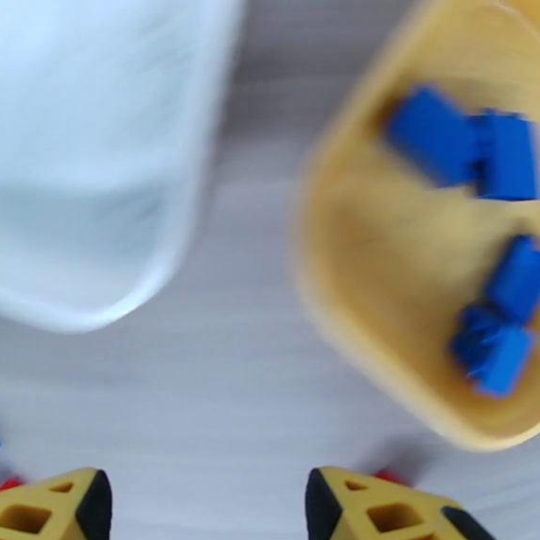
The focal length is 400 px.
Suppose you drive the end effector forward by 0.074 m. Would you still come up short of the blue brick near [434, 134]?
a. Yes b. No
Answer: a
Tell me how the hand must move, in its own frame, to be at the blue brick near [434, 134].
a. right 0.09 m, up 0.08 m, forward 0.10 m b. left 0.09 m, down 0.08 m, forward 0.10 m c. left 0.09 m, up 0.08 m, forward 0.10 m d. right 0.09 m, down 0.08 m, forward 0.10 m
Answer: a
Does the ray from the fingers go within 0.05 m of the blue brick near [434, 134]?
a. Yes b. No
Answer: b
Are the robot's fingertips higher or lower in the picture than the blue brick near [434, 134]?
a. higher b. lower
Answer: b
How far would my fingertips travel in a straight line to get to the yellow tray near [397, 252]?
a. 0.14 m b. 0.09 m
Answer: a
